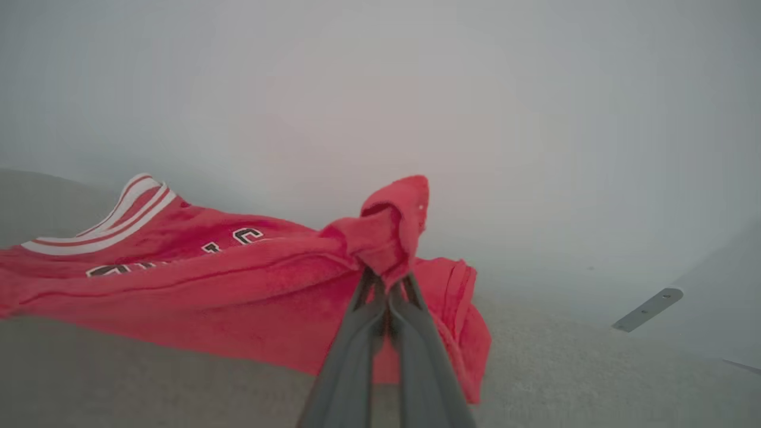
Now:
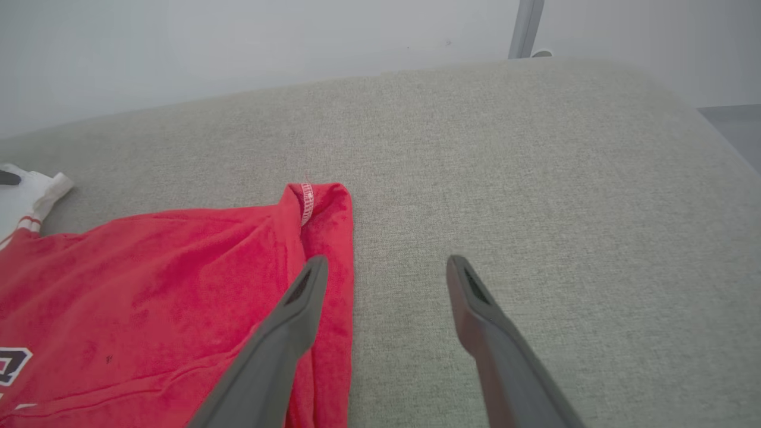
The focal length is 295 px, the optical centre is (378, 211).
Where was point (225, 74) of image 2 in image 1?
[315, 208]
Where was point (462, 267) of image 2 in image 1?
moved
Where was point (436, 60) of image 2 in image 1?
[543, 271]
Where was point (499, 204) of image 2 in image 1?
out of view
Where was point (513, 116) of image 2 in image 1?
out of view
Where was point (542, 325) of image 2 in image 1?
out of view
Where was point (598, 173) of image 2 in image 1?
out of view
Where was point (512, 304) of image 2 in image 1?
out of view
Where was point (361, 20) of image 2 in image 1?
[485, 218]
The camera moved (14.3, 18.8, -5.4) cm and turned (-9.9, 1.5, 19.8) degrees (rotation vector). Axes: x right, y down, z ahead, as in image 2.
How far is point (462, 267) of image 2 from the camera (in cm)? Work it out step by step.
Match in image 1: it moved, so can't triangulate
Estimated depth: about 9.7 cm
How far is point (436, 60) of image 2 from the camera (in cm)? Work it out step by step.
Match in image 1: (543, 271)
Lens distortion: small
Corrected for the turn = (543, 271) rotated by (9.9, -1.5, -19.8) degrees = (534, 163)
Shift in y = 163 - 60 = 103 px
Pixels from centre = 163 - 211 = -48 px
Depth = (focal length * move down - pixels from centre * move ahead) / shift = (295 * 18.8 - (-48) * (-5.4)) / 103 = (5546 - 259.2) / 103 = 5286.8 / 103 = 51.3 cm
